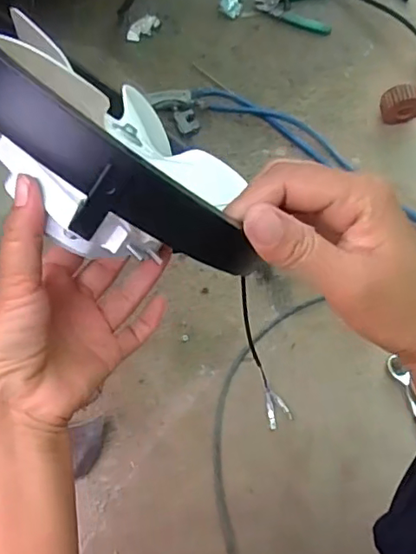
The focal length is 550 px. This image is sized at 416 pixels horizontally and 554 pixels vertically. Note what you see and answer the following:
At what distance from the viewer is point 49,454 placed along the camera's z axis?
0.292 metres

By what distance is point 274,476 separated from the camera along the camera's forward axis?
2.226 ft

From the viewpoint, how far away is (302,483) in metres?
0.680

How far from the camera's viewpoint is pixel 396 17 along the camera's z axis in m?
0.892

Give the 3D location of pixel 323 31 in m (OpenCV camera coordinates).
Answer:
(0.189, -0.399, 0.907)

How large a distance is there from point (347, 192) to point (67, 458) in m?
0.203

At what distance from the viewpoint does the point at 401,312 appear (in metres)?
0.243

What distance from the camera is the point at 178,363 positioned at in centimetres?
72.4

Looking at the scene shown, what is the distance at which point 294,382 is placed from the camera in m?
0.711

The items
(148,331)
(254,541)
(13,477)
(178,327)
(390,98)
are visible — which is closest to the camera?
(13,477)

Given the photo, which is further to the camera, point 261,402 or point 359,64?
point 359,64

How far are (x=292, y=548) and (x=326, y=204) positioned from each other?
0.540m

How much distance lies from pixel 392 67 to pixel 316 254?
2.531ft

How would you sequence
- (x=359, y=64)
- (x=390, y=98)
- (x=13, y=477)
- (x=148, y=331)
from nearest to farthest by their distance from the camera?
(x=13, y=477)
(x=148, y=331)
(x=390, y=98)
(x=359, y=64)

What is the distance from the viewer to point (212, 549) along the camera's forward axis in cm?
64.2

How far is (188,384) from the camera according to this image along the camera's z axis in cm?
71.5

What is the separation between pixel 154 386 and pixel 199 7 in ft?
2.011

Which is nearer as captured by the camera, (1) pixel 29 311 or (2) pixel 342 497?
(1) pixel 29 311

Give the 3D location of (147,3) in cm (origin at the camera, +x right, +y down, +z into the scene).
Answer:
(-9.6, -43.9, 91.1)

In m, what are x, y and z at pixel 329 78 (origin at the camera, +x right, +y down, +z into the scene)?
(0.195, -0.317, 0.887)

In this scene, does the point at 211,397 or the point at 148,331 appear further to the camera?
the point at 211,397

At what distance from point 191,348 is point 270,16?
1.847 feet

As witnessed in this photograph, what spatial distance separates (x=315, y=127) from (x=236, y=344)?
0.353 m
